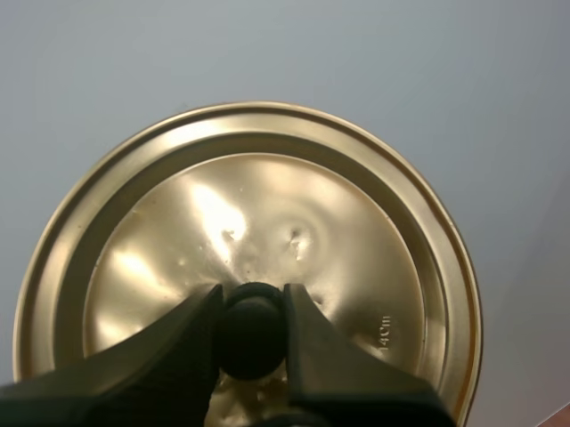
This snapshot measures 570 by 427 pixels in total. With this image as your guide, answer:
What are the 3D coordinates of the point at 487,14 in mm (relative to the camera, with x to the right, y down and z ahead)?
(177, -179, 310)

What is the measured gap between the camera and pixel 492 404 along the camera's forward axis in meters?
0.460

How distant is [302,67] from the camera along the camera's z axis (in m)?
0.312

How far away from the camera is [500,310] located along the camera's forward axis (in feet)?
1.348

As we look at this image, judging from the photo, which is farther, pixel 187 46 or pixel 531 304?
pixel 531 304

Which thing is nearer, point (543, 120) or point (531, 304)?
point (543, 120)

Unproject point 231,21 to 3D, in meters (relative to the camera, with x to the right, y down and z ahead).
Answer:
(-0.053, -0.168, 0.302)

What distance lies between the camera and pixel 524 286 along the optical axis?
0.406 m

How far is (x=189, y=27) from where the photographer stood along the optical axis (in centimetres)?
30.0

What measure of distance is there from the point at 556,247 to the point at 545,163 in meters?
0.108

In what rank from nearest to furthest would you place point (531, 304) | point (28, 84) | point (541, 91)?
point (28, 84) < point (541, 91) < point (531, 304)

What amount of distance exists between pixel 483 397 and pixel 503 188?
287mm

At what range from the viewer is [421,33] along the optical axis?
1.012 feet

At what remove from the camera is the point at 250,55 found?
0.308 metres

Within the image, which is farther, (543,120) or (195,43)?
(543,120)

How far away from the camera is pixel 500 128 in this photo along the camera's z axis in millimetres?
338

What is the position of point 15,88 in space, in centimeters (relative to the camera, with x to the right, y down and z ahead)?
(-24.1, -10.9, 30.0)

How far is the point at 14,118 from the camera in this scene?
0.996ft

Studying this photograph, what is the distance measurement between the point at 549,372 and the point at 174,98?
1.884 ft

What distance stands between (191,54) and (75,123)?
4.79 inches

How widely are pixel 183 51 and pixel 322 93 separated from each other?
12.9 centimetres

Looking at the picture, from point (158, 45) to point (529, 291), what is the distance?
0.481 meters

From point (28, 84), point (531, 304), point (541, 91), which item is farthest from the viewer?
point (531, 304)
